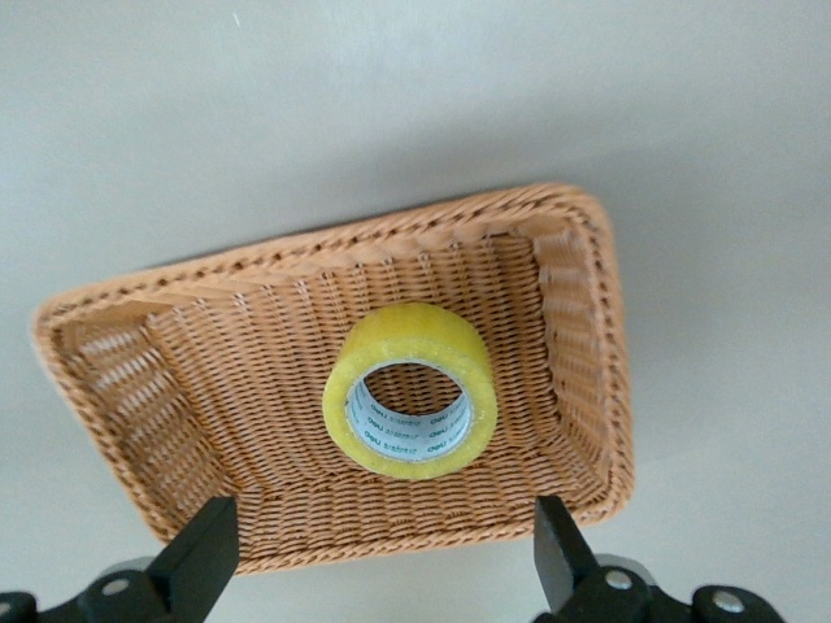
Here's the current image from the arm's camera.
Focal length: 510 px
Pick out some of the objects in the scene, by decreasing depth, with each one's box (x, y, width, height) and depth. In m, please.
- brown wicker basket: [35, 186, 599, 386]; 0.371 m
- yellow tape roll: [323, 302, 174, 178]; 0.333 m

